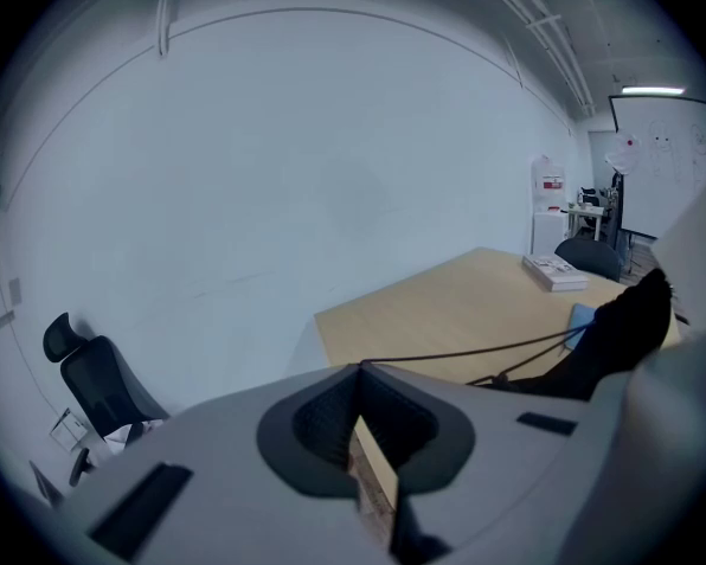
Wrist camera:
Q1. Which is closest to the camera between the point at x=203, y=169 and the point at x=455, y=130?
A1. the point at x=203, y=169

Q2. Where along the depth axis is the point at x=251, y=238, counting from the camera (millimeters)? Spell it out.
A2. five hundred sixteen millimetres

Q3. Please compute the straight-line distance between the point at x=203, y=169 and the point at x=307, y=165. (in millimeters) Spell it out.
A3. three hundred thirty-four millimetres

